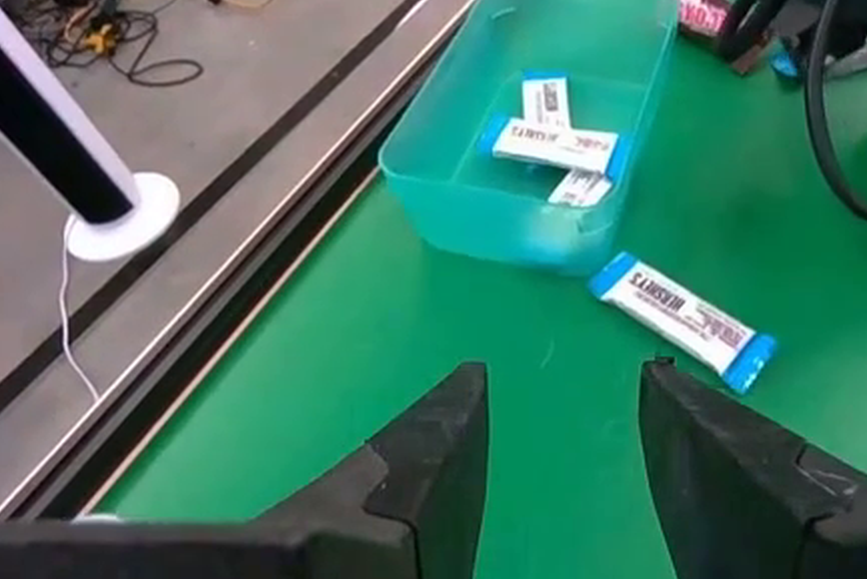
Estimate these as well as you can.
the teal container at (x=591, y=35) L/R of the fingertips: right
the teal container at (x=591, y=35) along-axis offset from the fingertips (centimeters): 35.9
